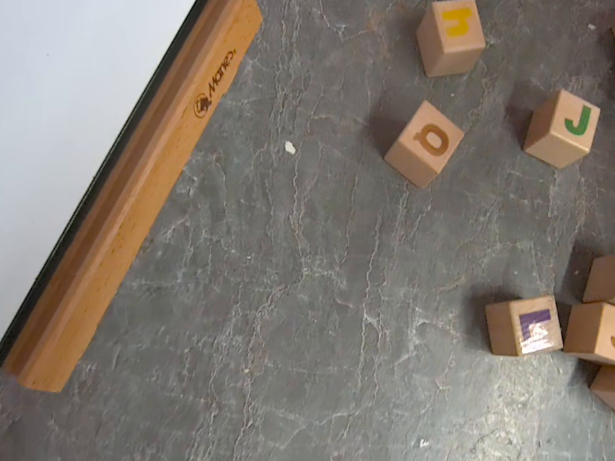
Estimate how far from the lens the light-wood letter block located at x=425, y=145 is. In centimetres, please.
26.4 cm

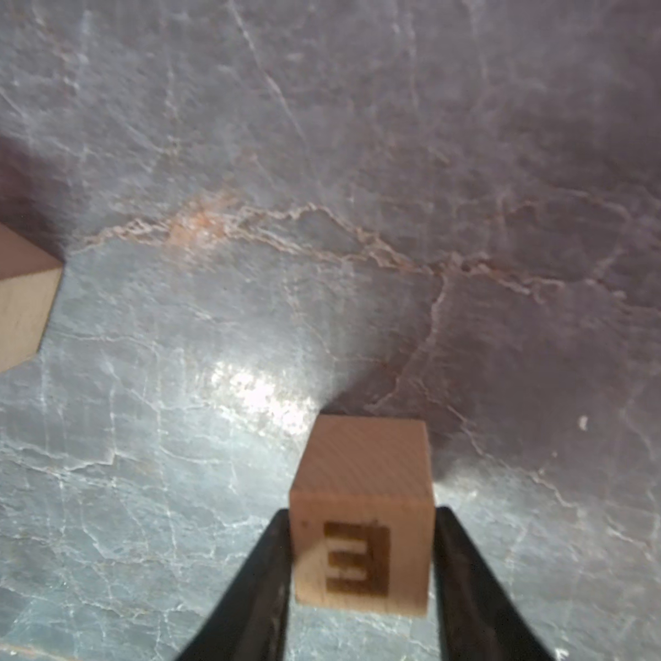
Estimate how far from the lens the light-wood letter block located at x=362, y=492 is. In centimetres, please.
7.9 cm

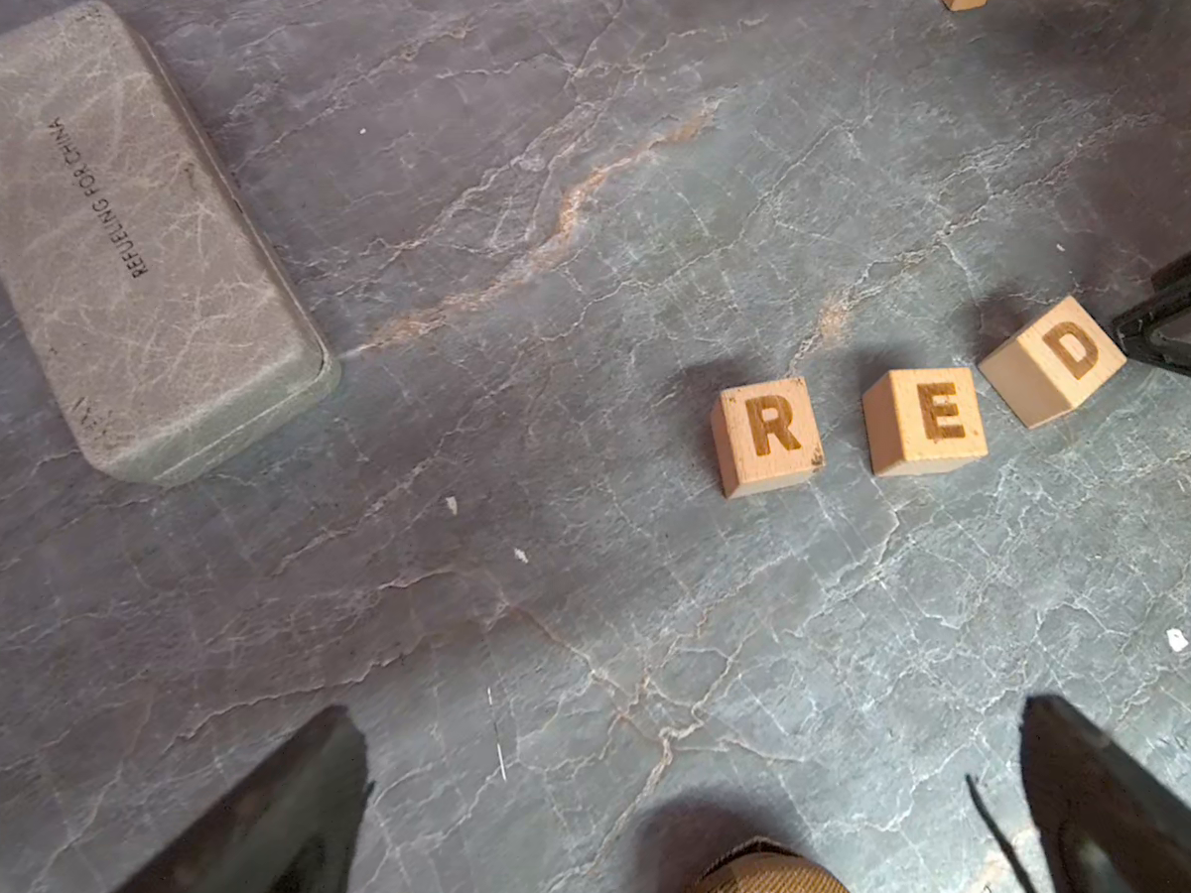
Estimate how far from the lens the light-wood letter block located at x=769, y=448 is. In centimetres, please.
21.7 cm

